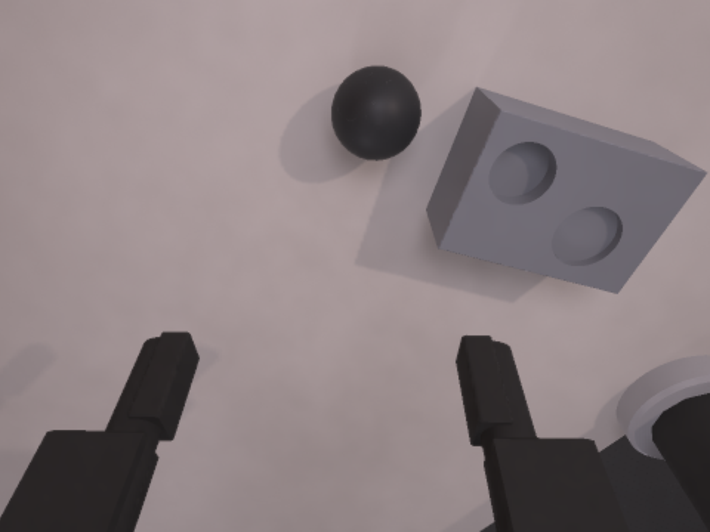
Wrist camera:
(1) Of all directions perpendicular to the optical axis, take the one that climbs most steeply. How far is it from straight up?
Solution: 57°
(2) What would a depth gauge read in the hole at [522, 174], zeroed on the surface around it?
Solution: 1 centimeter
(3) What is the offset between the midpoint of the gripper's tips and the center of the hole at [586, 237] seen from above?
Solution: 12 centimeters
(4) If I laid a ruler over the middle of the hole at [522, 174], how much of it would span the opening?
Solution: 3 centimeters
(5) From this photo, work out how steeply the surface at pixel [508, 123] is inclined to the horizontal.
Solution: 0°
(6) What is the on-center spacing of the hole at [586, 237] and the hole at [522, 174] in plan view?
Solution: 5 centimeters
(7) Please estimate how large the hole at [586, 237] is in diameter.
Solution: 3 centimeters
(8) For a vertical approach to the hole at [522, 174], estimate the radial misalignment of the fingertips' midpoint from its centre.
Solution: 8 centimeters
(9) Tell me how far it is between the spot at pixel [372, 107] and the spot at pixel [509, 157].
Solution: 6 centimeters
